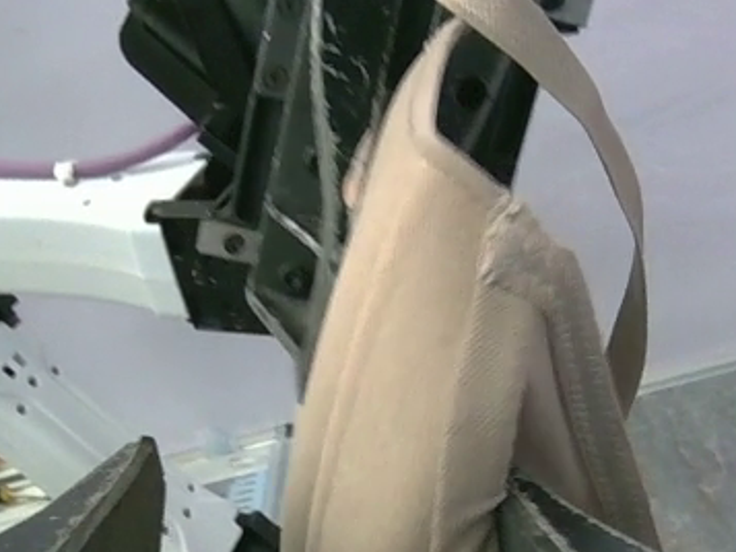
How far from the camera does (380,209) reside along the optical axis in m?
0.131

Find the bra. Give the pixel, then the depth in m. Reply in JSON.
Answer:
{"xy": [417, 478], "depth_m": 0.119}

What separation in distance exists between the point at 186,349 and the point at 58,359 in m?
0.129

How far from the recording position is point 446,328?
121 millimetres

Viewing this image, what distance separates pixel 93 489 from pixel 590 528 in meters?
0.063

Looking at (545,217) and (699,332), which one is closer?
(545,217)

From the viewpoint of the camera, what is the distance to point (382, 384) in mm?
122

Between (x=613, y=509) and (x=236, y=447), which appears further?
(x=236, y=447)

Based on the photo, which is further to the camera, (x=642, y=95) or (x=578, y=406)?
(x=642, y=95)

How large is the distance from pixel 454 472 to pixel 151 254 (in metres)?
0.266

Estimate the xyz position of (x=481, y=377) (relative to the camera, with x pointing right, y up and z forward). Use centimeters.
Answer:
(1.5, -1.4, 11.9)

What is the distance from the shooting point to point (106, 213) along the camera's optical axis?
1.193ft

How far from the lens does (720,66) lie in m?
0.709

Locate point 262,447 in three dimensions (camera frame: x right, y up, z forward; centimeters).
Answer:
(-10.5, -17.2, 87.2)

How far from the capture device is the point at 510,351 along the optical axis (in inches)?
4.75

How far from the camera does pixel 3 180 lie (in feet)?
1.319

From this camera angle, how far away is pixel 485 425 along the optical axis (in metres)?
0.119

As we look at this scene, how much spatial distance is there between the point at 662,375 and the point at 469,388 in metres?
0.699
